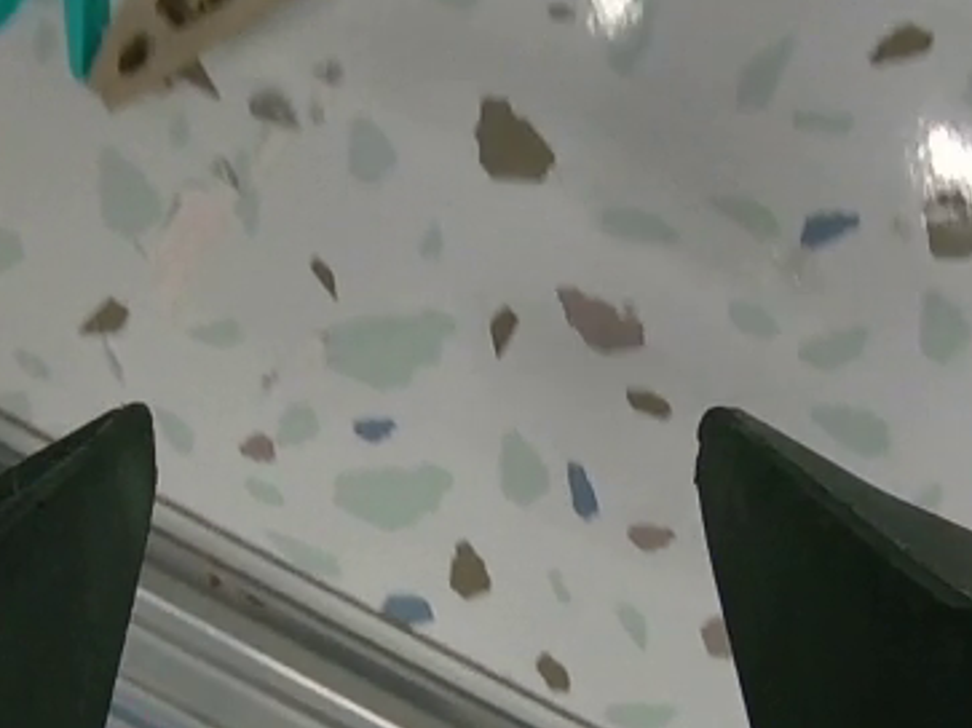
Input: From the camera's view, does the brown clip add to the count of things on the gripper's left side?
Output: yes
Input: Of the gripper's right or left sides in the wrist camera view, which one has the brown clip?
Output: left
